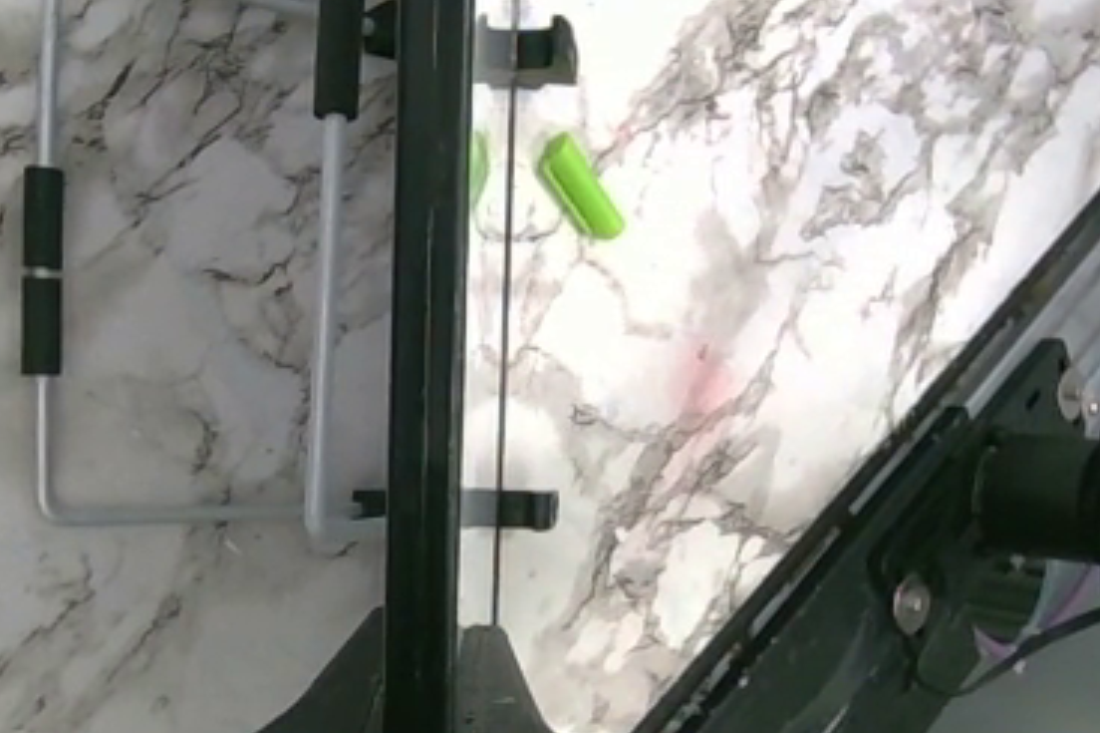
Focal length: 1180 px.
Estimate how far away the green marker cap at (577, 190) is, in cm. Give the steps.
Physical size ≈ 3.9 cm
Opposite edges: (550, 145), (606, 237)
Apparent size = √((606 - 550)² + (237 - 145)²) = 108 px
Distance from the camera = focal length × physical size / apparent size = 1180 × 3.9 / 108 = 42.6 cm
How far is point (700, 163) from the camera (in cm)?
46.5
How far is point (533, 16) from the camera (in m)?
0.405
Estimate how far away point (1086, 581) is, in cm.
70.2
